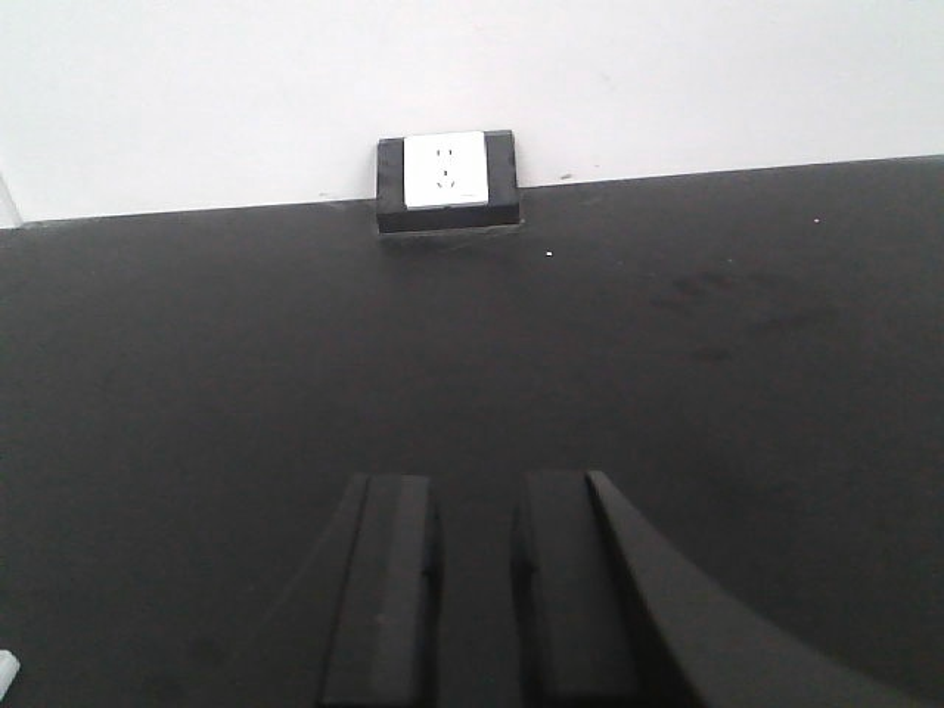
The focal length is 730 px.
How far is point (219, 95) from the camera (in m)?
0.760
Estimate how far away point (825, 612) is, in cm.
37.9
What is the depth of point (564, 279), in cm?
65.7
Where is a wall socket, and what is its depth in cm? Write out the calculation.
Pixel: (447, 162)
Edges: (402, 173), (488, 167)
Size in pixels = sqrt((488 - 402)^2 + (173 - 167)^2) = 86 px
True size ≈ 8.9 cm
Depth = focal length * true size / size in pixels = 730 * 8.9 / 86 = 75.5 cm
